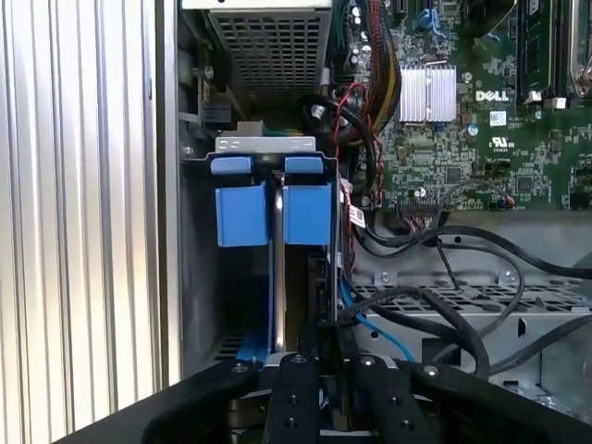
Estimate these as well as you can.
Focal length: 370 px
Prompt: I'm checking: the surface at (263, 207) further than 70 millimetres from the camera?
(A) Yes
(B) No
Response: A

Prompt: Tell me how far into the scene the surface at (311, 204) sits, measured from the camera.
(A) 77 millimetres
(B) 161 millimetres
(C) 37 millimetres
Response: B

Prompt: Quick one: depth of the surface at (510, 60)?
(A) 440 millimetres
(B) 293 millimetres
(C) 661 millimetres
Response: B

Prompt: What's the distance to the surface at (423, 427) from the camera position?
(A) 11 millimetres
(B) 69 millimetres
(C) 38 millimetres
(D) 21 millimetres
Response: B

